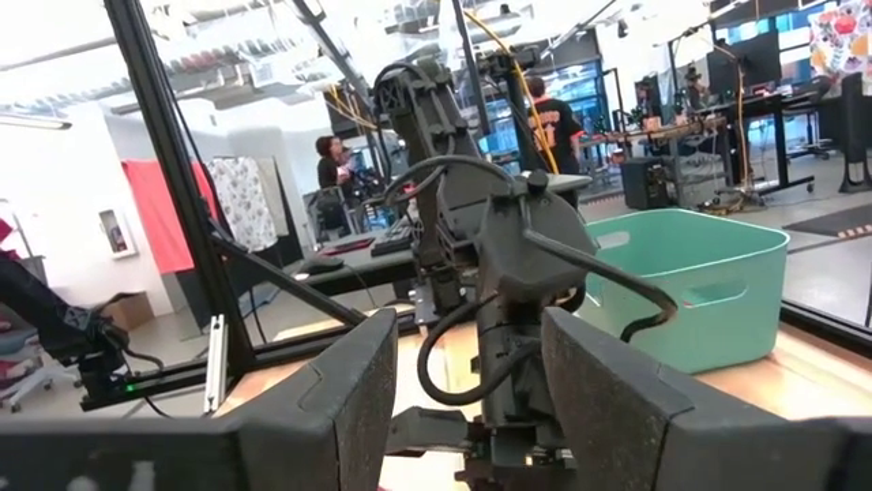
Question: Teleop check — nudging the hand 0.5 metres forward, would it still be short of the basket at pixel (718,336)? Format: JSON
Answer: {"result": false}

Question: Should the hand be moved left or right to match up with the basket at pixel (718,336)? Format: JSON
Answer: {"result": "right"}

